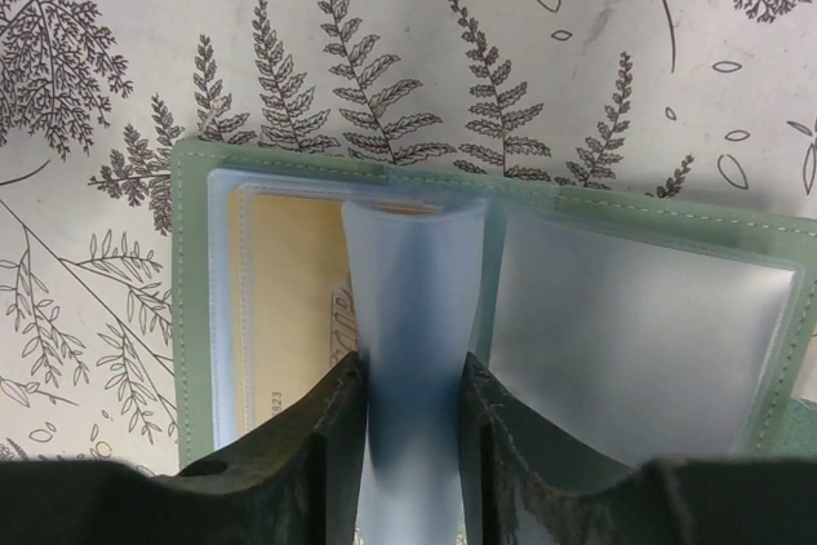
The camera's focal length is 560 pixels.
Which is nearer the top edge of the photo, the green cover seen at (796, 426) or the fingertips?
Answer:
the fingertips
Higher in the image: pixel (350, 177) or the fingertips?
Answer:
pixel (350, 177)
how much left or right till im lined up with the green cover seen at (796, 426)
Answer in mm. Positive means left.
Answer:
-100
